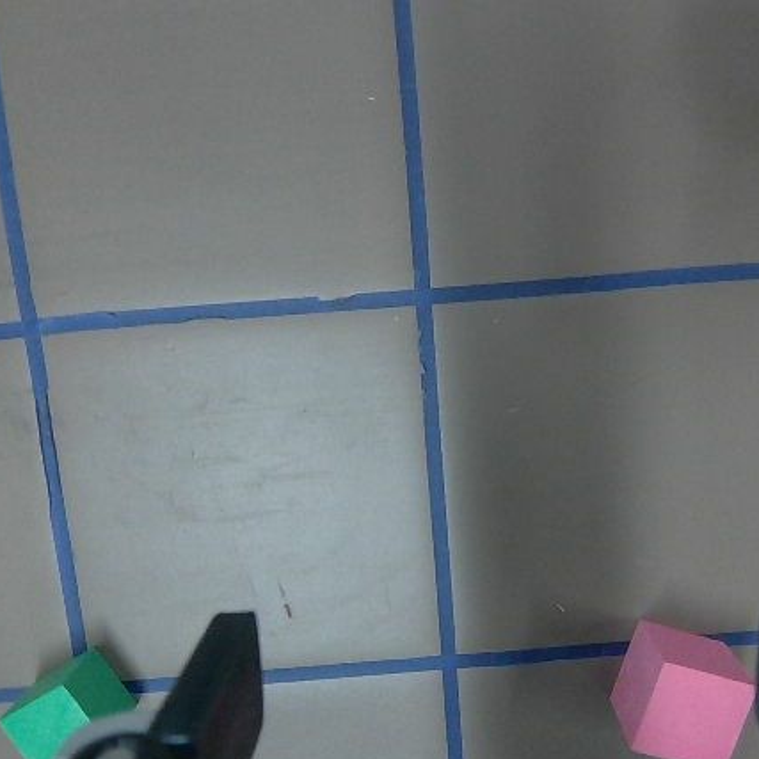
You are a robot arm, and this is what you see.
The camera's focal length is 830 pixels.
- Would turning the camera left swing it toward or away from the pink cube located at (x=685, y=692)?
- away from
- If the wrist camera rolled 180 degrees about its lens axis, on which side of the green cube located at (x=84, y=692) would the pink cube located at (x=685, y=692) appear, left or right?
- left
